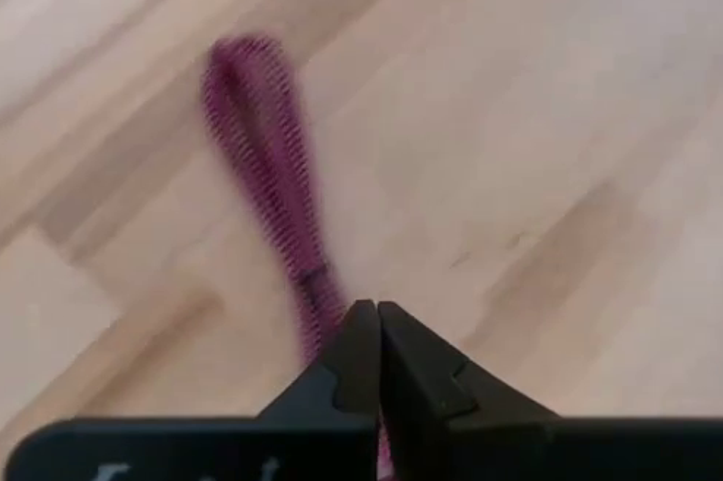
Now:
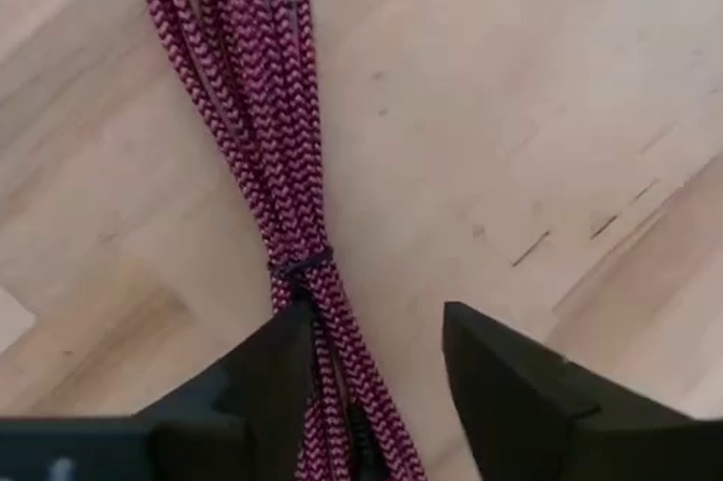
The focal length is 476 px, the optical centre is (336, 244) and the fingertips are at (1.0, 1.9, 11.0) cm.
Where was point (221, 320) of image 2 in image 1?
[248, 316]
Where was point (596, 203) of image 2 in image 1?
[509, 222]
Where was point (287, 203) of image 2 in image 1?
[296, 231]
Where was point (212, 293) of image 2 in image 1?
[242, 296]
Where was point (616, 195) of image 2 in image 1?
[523, 217]
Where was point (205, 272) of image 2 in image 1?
[237, 282]
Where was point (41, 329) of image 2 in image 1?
[124, 321]
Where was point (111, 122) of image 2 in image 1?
[174, 179]
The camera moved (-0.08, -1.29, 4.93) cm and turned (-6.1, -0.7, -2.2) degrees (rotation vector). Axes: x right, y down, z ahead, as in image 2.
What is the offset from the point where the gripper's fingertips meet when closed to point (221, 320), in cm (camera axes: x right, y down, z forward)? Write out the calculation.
Same point in image 1: (248, 316)
Lens distortion: small
Without the rotation = (248, 316) rotated by (6.1, 0.7, 2.2) degrees = (253, 261)
Shift in y = 261 − 320 = -59 px
Pixels from centre = 261 − 244 = 17 px
Depth = (focal length × move down − pixels from centre × move ahead) / shift = (476 × (-1.29) − 17 × 4.93) / (-59) = (-614.04 − 83.81) / (-59) = -697.85 / (-59) = 11.8 cm
Right of the camera = (x − centre x) × depth / focal length = (221 − 336) × 11.8 / 476 = -2.9 cm
Down from the camera = (y − centre y) × depth / focal length = (320 − 244) × 11.8 / 476 = 1.9 cm
Offset = (right, down, depth) − fingertips = (-2.9, 1.9, 11.8) − (1.0, 1.9, 11.0) = (-3.9, 0.0, 0.8) cm
Between the fingers? maybe
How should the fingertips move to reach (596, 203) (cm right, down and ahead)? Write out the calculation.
Same point in image 1: (509, 222)
Lens distortion: small
Without the rotation = (509, 222) rotated by (6.1, 0.7, 2.2) degrees = (519, 177)
Shift in x = 519 − 596 = -77 px
Pixels from centre = 519 − 336 = 183 px
Depth = (focal length × move right − pixels from centre × move ahead) / shift = (476 × (-0.08) − 183 × 4.93) / (-77) = (-38.08 − 902.19) / (-77) = -940.27 / (-77) = 12.2 cm
Right of the camera = (x − centre x) × depth / focal length = (596 − 336) × 12.2 / 476 = 6.7 cm
Down from the camera = (y − centre y) × depth / focal length = (203 − 244) × 12.2 / 476 = -1.1 cm
Offset = (right, down, depth) − fingertips = (6.7, -1.1, 12.2) − (1.0, 1.9, 11.0) = (5.7, -3.0, 1.2) cm
Between the fingers? no
